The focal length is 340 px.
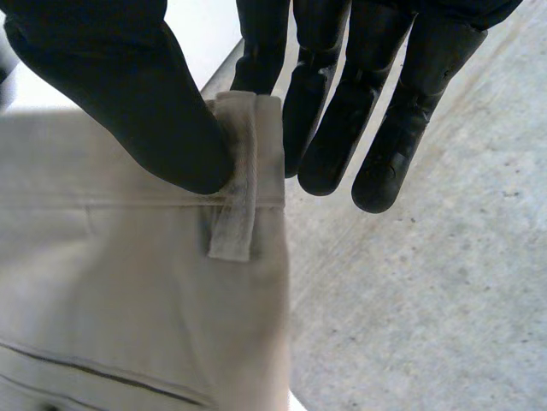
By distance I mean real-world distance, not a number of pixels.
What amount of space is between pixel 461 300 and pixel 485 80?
0.44 metres

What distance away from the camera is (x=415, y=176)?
689 mm

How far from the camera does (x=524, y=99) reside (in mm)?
644

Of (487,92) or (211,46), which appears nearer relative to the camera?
(487,92)

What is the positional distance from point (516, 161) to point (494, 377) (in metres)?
0.39

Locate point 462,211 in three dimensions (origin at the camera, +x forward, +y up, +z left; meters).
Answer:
(0.642, -0.016, -0.369)

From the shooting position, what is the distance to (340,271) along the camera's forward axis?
704 mm

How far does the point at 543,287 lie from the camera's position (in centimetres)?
57.1

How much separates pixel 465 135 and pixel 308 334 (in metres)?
0.51

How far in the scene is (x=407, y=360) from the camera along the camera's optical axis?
0.62m

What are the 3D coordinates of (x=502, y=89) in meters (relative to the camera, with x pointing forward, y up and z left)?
(0.662, 0.225, -0.462)

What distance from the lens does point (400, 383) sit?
2.032ft

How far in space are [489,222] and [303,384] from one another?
48.0cm

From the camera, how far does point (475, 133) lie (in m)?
0.66

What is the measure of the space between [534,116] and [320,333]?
0.59m

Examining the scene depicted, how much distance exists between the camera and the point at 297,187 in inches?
30.80

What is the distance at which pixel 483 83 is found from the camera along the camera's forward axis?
2.225ft

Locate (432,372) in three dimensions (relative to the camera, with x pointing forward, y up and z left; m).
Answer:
(0.604, -0.306, -0.294)

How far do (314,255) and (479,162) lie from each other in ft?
1.24

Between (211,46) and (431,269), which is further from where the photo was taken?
(211,46)
